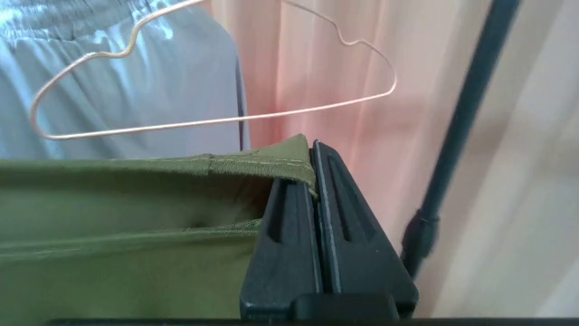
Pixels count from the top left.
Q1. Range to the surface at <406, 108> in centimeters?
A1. About 58.0 cm.

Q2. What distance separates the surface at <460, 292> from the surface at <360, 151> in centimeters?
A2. About 46.3 cm.

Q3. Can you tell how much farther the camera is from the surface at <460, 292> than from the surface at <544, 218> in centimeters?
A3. About 14.4 cm.

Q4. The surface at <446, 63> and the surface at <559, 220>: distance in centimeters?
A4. About 40.5 cm.

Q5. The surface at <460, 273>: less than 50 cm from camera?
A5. No.

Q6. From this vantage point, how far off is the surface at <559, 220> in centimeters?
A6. About 58.9 cm.

